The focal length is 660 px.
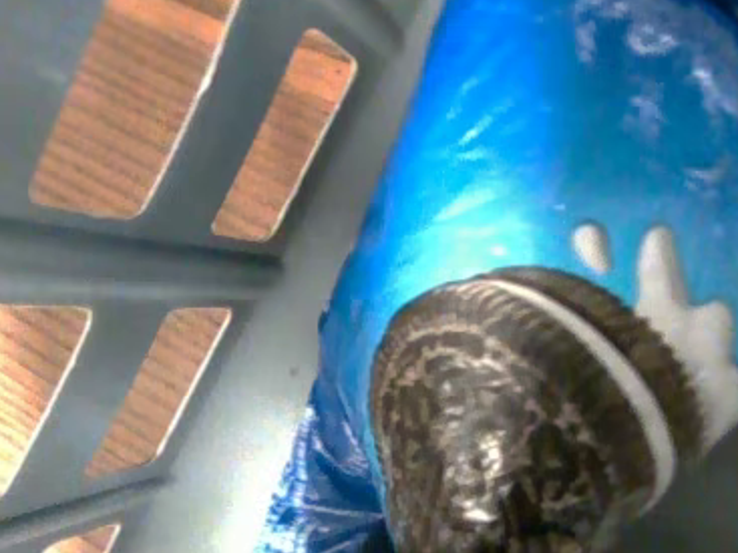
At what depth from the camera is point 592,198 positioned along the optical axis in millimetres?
66

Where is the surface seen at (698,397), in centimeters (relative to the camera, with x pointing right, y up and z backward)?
(3.4, -1.3, -6.4)

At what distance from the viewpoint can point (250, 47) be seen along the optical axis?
70mm

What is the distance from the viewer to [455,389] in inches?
2.64

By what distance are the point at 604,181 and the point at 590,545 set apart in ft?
0.123

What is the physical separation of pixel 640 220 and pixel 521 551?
1.40 inches

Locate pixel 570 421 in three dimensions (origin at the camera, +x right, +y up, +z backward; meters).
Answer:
(0.020, -0.014, -0.062)

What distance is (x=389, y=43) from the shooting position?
0.086 meters

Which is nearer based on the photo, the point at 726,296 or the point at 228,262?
the point at 726,296

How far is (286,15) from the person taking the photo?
71 mm

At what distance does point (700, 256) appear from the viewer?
6.3cm

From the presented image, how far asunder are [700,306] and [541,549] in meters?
0.029

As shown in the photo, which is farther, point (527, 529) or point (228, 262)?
point (228, 262)

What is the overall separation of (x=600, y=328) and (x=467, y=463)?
0.063 feet

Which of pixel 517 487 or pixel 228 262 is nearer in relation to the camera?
pixel 517 487

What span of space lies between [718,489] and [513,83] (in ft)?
0.215

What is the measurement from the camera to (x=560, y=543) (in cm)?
6.3

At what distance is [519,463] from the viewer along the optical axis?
0.063 metres

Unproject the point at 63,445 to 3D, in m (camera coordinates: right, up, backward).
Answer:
(-0.036, -0.020, -0.081)

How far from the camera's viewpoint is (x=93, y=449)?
0.087 meters
